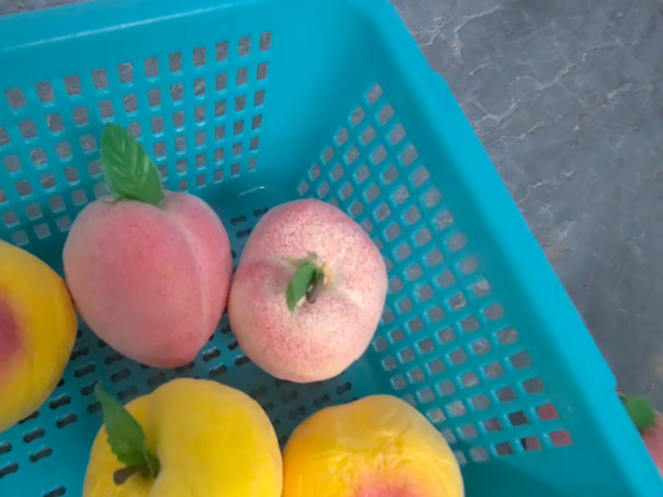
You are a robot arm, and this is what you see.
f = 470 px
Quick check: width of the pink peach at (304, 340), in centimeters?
around 6.6 cm

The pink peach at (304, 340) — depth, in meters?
around 0.197 m

